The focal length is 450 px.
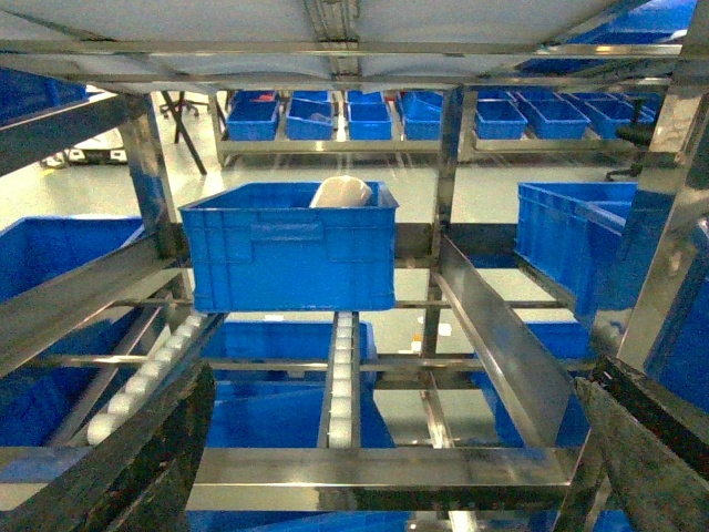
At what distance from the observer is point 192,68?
1.899 ft

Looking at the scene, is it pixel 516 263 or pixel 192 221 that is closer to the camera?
pixel 192 221

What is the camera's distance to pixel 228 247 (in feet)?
2.145

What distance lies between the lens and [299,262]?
26.16 inches

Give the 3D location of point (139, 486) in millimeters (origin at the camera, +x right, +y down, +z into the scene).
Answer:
(-36, 33, 71)

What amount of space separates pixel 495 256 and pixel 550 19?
0.770 meters

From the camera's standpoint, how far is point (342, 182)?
37.82 inches

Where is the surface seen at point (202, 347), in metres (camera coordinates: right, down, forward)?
(-0.241, 0.104, 0.662)

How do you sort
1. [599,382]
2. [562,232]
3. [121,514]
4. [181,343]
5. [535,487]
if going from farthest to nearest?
1. [562,232]
2. [181,343]
3. [535,487]
4. [599,382]
5. [121,514]

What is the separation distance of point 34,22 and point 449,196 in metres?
0.795

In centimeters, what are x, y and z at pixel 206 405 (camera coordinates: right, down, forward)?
(-3.4, 2.7, 9.5)

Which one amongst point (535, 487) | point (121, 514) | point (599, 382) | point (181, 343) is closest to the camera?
point (121, 514)

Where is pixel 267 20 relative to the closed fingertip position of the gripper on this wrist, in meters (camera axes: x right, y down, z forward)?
(-0.088, -0.230, 0.260)

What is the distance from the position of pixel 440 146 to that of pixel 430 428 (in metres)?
0.681

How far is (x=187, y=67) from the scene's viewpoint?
57.0 centimetres

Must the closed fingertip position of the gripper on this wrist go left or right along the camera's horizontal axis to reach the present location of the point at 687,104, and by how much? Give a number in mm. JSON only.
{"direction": "right", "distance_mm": 170}

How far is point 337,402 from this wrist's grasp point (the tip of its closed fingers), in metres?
0.409

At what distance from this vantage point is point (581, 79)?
75.7 cm

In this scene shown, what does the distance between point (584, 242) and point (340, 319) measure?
388 millimetres

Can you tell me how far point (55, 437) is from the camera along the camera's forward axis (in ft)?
2.513

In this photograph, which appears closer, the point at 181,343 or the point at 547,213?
the point at 181,343

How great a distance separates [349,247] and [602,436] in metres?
0.572

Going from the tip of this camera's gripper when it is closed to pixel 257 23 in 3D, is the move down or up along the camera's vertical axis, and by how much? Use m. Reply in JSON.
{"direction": "up", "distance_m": 0.232}

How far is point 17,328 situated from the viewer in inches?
24.31

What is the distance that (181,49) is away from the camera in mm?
435

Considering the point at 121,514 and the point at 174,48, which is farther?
the point at 174,48

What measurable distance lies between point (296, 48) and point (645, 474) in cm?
45.4
